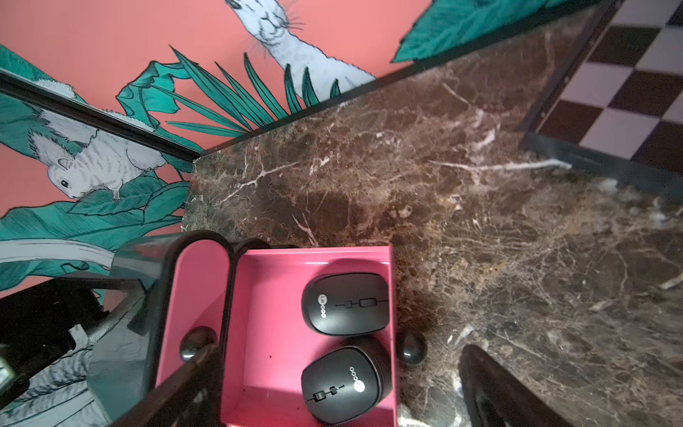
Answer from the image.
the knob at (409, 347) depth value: 213 millimetres
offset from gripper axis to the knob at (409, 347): right: 62 millimetres and down: 102 millimetres
